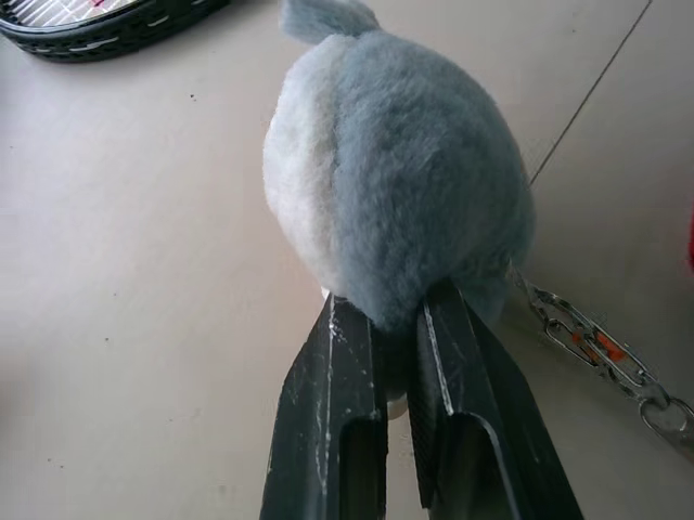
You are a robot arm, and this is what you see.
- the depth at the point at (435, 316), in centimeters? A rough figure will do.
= 7
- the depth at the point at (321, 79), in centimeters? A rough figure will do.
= 8
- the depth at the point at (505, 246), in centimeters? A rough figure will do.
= 9
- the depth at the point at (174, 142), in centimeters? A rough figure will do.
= 18
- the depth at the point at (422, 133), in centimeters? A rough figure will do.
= 7
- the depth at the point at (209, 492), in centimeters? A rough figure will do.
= 11
